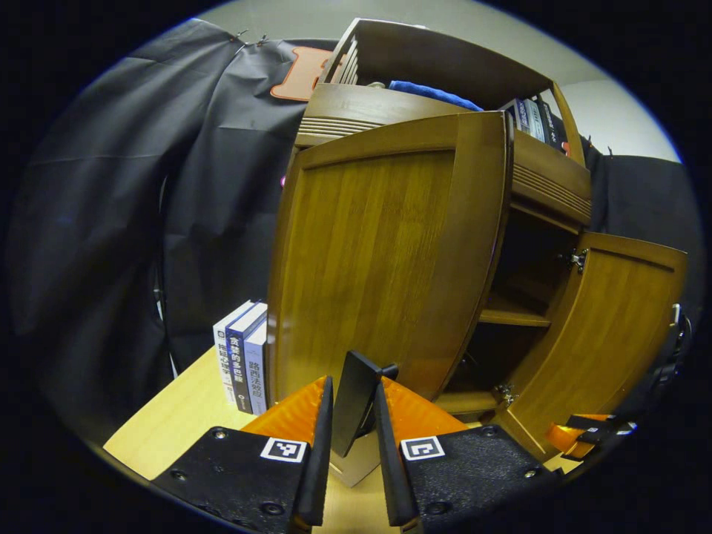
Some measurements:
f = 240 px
What is the distance between the cabinet at 530,185 and the point at 356,396, measured point to point? Roughly 406 millimetres in a straight line.
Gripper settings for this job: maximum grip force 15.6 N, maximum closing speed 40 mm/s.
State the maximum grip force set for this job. 15.6 N
I need to know if the surface at 474,248 is closer than 50 millimetres to the camera. no
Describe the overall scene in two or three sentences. A wooden cabinet stands on a light-coloured surface in front of black sheeting, with one door swung open on the right and books standing to its left. A gripper with black and orange fingers reaches in from the bottom, with a dark flat piece between its fingers. Another orange and black device is partly visible at the lower right.
Seen from the camera, which is farther off, the cabinet at 530,185 or the point at 356,396? It's the cabinet.
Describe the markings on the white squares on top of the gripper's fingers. Black-and-white blocky tag patterns
